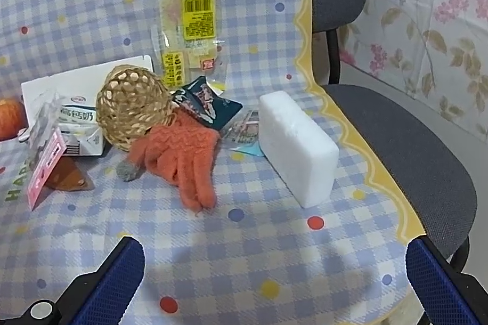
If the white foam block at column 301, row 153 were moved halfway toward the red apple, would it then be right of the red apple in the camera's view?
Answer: yes
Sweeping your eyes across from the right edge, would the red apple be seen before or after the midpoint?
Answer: after
